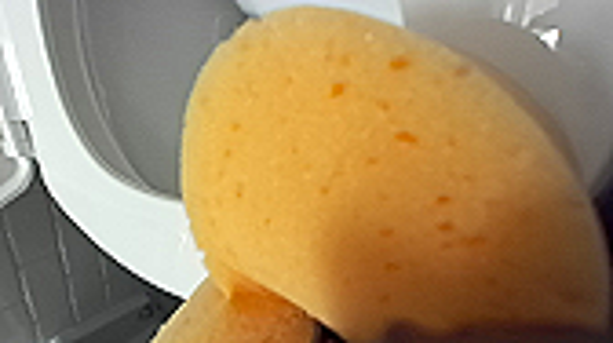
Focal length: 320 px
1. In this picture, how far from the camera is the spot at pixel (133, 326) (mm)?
931
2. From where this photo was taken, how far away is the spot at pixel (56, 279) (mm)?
737
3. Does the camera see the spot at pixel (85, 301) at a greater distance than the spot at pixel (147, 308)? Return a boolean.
False
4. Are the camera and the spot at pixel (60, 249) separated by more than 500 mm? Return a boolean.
True
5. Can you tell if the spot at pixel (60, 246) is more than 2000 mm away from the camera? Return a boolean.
False
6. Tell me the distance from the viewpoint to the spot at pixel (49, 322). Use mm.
753
